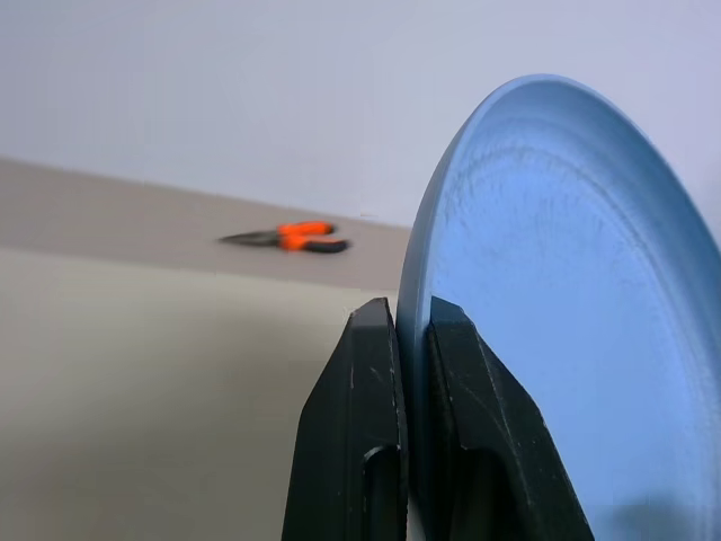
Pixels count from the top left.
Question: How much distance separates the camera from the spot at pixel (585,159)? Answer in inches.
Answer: 6.9

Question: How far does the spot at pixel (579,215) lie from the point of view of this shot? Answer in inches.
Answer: 6.7

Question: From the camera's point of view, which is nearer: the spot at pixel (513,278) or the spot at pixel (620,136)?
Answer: spot at pixel (513,278)

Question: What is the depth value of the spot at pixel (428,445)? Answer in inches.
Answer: 2.8

